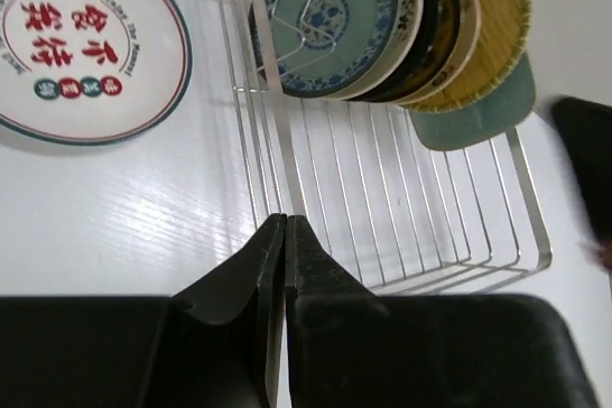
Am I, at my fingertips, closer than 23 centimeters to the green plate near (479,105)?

no

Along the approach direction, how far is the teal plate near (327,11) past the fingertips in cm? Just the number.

27.5

